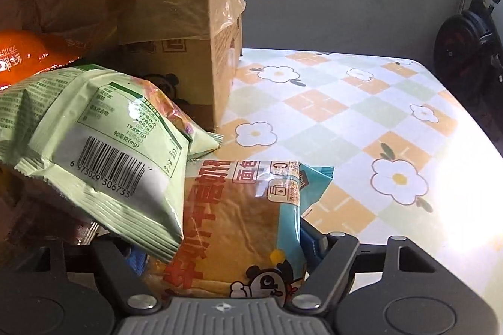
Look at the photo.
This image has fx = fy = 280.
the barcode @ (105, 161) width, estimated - 1.3 cm.
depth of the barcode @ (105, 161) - 10.0 cm.
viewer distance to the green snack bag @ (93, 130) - 10.2 cm.
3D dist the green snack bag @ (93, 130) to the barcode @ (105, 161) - 1.4 cm.
